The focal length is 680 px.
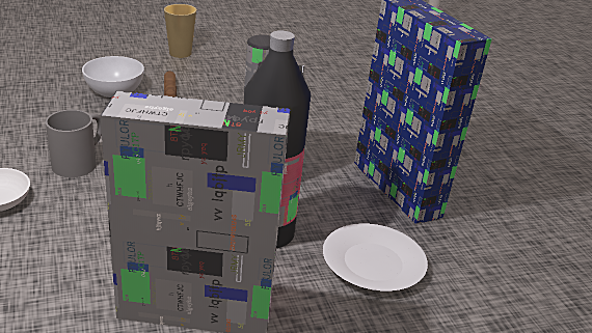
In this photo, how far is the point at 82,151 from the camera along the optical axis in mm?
1076

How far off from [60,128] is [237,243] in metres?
0.51

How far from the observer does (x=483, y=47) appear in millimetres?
935

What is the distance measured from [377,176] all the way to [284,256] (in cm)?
25.6

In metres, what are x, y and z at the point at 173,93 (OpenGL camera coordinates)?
(-0.240, 0.143, -1.325)

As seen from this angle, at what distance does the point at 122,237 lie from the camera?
76.5 centimetres

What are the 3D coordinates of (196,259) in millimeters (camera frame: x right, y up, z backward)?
(-115, -108, -775)

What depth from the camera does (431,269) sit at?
0.98 metres

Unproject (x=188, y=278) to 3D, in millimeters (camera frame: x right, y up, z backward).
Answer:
(-127, -133, -792)

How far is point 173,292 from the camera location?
31.69 inches

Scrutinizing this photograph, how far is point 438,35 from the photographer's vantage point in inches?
37.34

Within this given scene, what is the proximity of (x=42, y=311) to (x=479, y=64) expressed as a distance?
2.185 ft

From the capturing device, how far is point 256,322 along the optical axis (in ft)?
2.70

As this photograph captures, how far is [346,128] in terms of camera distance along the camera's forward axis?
4.321 feet

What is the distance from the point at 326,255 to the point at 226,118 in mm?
338

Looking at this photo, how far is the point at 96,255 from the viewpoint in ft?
3.06
